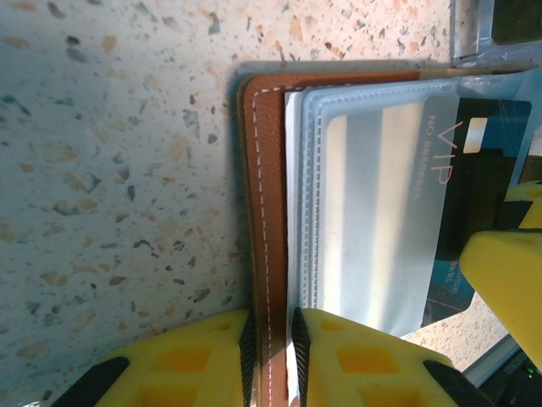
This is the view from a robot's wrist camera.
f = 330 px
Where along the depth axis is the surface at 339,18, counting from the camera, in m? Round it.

0.08 m

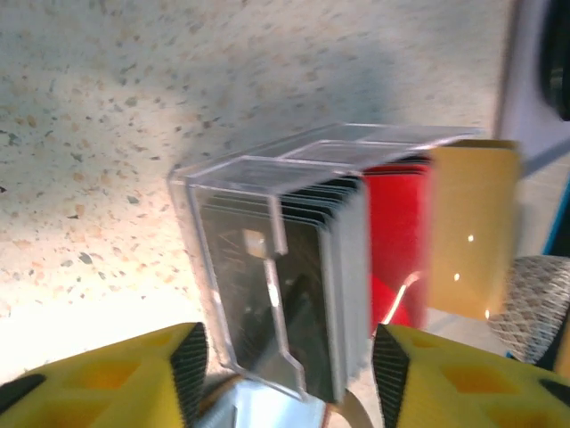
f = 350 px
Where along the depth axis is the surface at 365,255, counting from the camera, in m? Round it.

0.13 m

